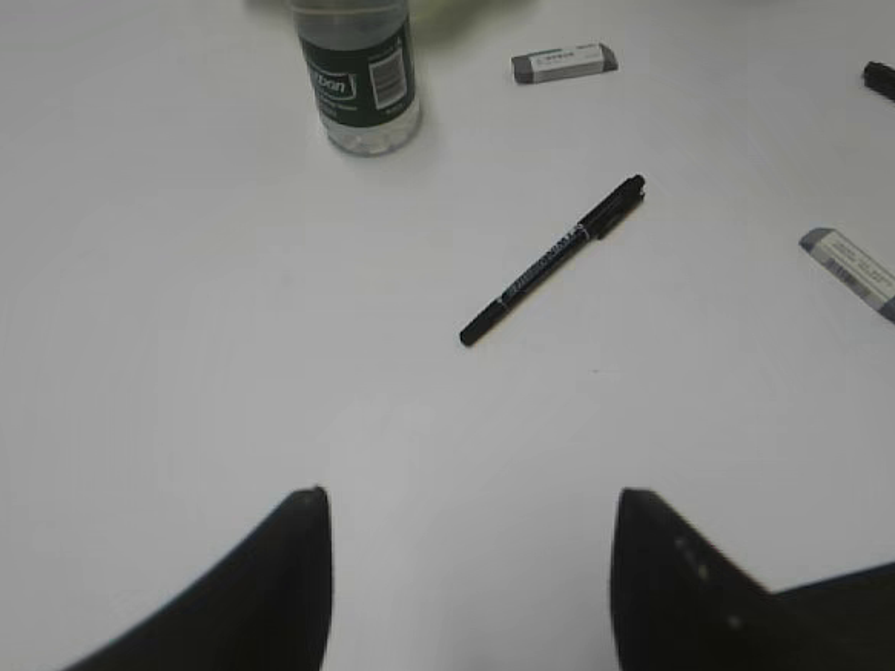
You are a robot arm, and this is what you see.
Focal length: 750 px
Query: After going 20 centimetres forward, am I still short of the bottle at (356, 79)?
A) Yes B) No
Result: A
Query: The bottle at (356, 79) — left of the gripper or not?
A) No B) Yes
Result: B
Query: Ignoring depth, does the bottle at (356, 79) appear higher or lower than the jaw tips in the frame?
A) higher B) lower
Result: A
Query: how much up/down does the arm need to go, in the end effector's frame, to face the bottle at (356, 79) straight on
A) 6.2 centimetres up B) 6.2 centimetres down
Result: A
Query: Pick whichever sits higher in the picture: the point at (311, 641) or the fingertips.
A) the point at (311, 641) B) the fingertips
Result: B
